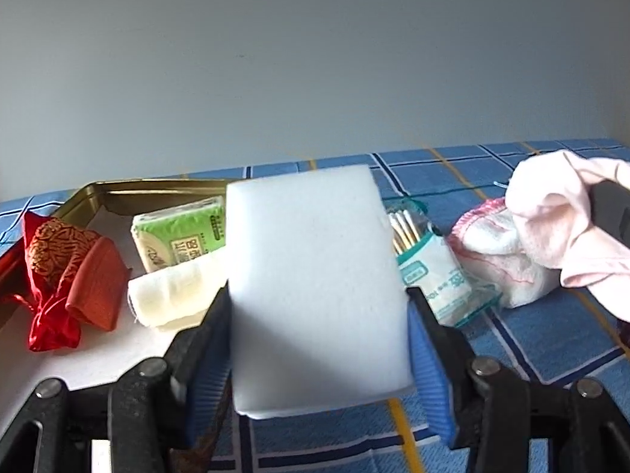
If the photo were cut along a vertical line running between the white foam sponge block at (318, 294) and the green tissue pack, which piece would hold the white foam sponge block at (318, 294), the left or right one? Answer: right
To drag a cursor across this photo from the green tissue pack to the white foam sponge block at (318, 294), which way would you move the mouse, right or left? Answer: right
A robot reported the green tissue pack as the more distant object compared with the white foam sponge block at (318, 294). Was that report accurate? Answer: yes
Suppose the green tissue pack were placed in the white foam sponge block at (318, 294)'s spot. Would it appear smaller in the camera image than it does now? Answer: no
